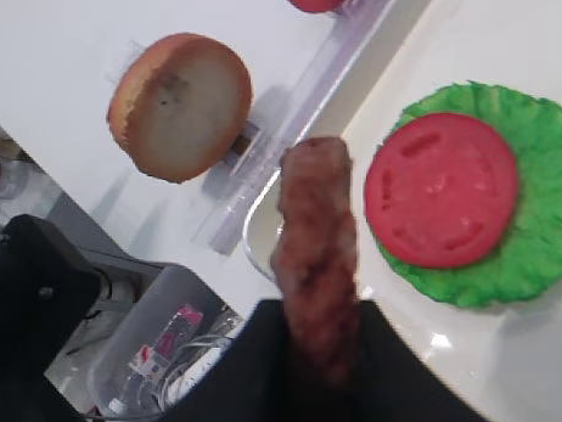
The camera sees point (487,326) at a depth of 30.9cm.
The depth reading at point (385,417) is 7.5cm.
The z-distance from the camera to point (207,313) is 120.1cm.
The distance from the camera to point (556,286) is 29.7cm.
